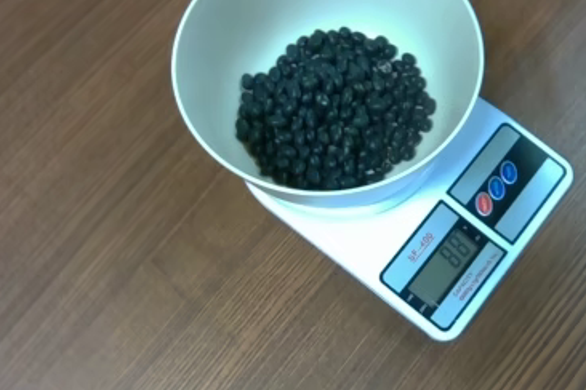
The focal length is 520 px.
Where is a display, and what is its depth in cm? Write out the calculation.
Location: (453, 256)
Endpoints: (420, 298), (468, 237)
Size in the image = √((468 − 420)² + (298 − 237)²) = 78 px
True size ≈ 5.1 cm
Depth = focal length × true size / size in the image = 520 × 5.1 / 78 = 34.0 cm
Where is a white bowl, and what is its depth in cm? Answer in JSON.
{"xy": [258, 7], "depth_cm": 32.4}
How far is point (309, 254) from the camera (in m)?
0.356
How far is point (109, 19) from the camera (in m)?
0.409
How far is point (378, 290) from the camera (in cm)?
32.7
